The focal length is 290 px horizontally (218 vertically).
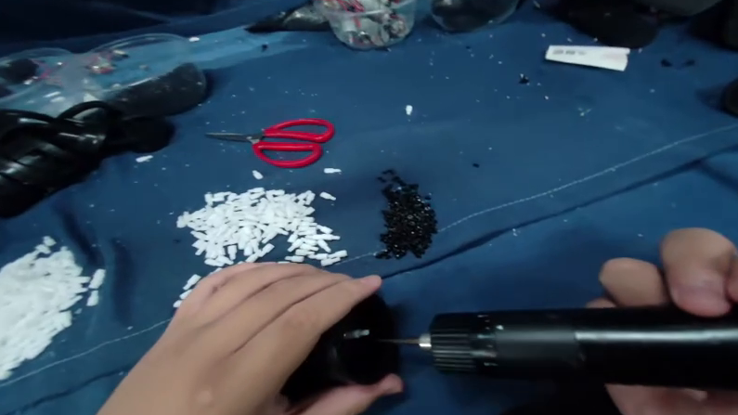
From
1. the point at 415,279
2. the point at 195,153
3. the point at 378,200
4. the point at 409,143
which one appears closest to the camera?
the point at 415,279

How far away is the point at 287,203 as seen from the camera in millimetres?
256

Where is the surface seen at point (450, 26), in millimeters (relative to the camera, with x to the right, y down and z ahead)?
(110, -325, 358)

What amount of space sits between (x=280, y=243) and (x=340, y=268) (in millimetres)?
56

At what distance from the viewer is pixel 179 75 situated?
1.143ft

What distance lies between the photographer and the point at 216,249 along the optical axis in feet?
0.807

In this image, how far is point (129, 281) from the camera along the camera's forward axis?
9.46 inches

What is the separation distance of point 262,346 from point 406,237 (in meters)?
0.124

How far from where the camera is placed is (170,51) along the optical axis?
432 millimetres

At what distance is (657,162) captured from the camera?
218 mm

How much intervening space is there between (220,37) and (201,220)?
1.353ft

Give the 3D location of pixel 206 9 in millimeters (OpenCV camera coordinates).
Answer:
(-211, -344, 366)

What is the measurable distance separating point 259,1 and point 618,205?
0.532 m

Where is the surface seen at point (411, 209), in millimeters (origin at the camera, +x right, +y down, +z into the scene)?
(35, 2, 235)

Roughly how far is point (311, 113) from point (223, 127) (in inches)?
3.90

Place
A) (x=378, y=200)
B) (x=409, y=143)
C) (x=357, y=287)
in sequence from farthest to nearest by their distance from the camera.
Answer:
(x=409, y=143) → (x=378, y=200) → (x=357, y=287)

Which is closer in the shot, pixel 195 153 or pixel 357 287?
pixel 357 287

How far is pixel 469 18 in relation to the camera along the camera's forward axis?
343mm

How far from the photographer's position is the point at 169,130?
1.089ft

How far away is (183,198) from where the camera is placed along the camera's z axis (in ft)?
0.920

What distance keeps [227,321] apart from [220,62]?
0.443 meters

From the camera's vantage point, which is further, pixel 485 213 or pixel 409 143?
pixel 409 143
